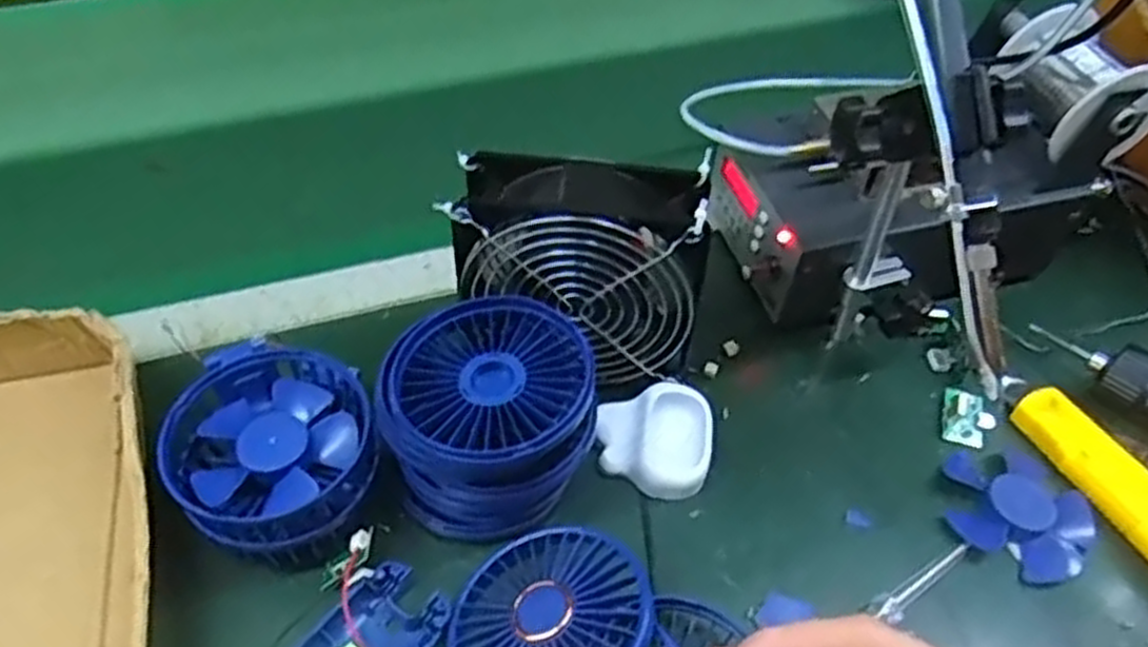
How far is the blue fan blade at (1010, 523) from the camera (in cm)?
40.8
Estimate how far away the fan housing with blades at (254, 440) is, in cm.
39.4
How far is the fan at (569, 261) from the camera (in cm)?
42.8
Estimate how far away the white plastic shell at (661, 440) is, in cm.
43.1
